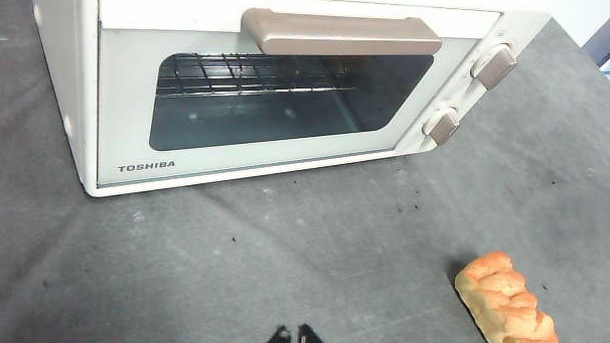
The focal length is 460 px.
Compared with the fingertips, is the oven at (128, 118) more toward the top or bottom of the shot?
top
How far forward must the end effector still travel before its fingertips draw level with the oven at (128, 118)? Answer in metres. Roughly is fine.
0.18
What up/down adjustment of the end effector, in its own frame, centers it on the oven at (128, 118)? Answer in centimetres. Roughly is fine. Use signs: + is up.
4
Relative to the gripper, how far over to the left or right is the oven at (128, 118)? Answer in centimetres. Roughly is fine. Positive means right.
-10
